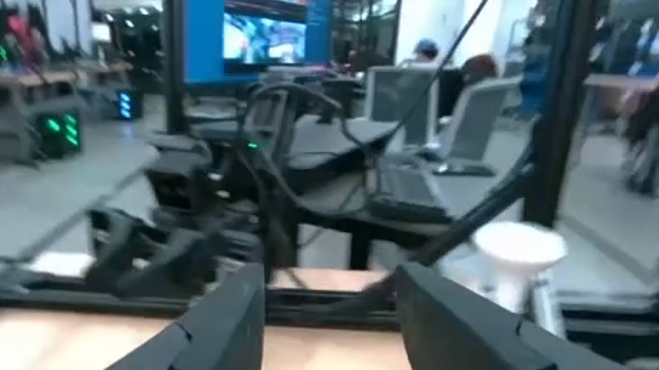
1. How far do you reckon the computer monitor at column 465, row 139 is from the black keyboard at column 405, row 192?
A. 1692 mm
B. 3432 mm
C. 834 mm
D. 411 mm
C
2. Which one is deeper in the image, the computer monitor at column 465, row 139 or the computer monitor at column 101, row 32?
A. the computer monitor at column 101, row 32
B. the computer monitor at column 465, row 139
A
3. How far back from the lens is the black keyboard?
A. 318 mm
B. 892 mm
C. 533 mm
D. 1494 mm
B
